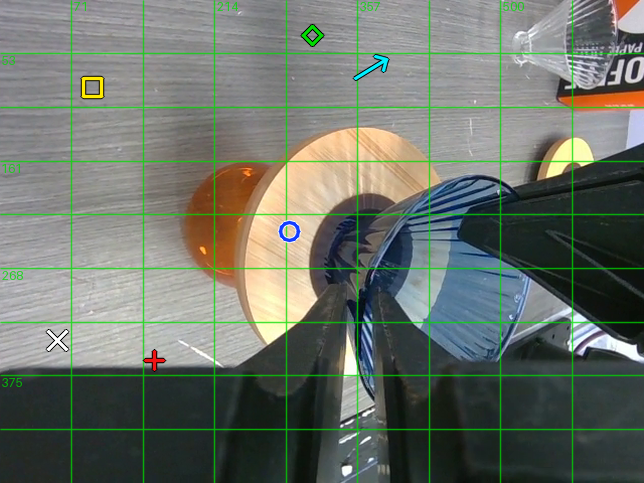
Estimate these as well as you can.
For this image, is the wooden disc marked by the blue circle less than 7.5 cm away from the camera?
no
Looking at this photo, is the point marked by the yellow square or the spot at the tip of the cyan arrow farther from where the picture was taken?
the spot at the tip of the cyan arrow
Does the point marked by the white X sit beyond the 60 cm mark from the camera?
no
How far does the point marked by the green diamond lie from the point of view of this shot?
32 cm
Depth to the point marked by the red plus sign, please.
31 cm
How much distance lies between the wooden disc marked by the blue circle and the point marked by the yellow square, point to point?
16 cm
